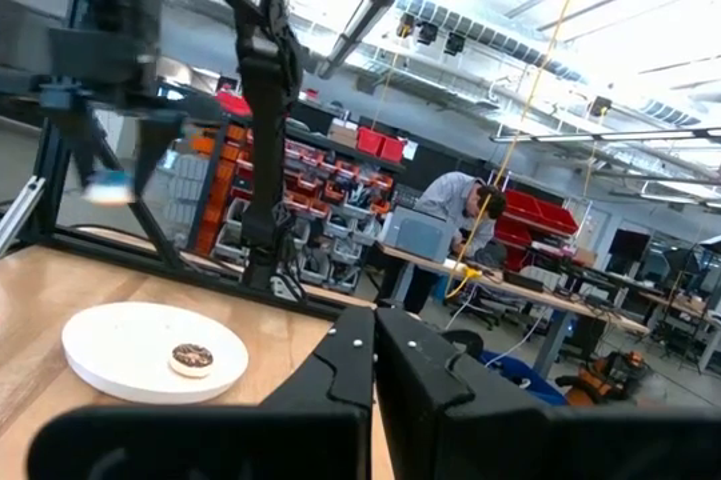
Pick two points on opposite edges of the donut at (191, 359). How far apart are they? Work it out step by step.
Physical size ≈ 4.5 cm
Edges: (170, 361), (212, 361)
Apparent size = 212 - 170 = 42 px
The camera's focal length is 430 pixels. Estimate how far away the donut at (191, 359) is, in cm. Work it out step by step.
Depth = focal length · physical size / apparent size = 430 · 4.5 / 42 = 46.1 cm
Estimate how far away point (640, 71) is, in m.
3.848
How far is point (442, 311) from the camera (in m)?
3.274
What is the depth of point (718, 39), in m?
3.212
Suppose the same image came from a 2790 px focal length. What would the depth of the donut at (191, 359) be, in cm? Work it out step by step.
Depth = focal length · physical size / apparent size = 2790 · 4.5 / 42 = 298.9 cm
